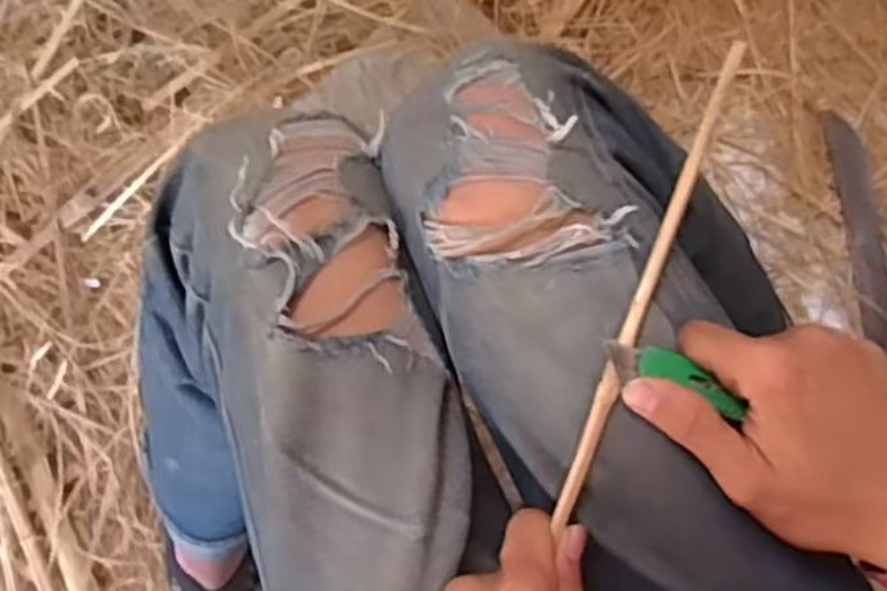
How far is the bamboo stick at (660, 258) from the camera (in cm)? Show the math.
Edge pixels: (737, 41), (555, 533)
Actual size ≈ 24.3 cm
Size in the image = √((737 - 555)² + (533 - 41)²) = 525 px
Focal length ≈ 900 px
Depth = focal length · actual size / size in the image = 900 · 24.3 / 525 = 41.7 cm
